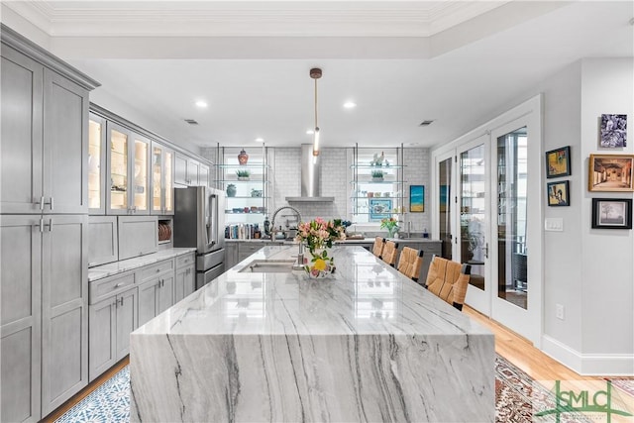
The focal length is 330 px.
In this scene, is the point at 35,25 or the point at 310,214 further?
the point at 310,214

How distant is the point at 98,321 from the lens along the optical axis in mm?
2572

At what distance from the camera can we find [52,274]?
6.89 feet

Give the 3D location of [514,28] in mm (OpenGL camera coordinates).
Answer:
(1369, 1270, -2289)

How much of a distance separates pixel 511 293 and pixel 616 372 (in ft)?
3.72

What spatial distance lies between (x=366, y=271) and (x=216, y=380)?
1.39 meters

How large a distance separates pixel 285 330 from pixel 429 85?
9.80 ft

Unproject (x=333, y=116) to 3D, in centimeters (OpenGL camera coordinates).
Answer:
(22, 126, -438)

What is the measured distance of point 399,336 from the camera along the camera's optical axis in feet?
3.85

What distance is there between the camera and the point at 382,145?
629cm

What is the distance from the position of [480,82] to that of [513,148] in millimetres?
931

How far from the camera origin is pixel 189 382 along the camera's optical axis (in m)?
1.18

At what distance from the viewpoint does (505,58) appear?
2754mm

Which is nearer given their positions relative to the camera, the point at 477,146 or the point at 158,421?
the point at 158,421

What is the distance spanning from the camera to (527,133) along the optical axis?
343 cm

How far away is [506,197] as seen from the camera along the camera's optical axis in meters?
3.86

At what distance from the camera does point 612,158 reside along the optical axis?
270 centimetres

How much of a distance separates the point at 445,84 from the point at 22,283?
12.1ft

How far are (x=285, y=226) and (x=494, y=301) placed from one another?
145 inches

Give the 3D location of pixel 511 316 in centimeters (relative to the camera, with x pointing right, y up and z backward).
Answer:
(219, -118, -372)

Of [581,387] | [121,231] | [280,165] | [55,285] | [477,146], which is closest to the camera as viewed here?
[55,285]

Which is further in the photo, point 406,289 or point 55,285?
point 55,285

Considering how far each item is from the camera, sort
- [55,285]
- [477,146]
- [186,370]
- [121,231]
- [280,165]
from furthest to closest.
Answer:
[280,165] → [477,146] → [121,231] → [55,285] → [186,370]
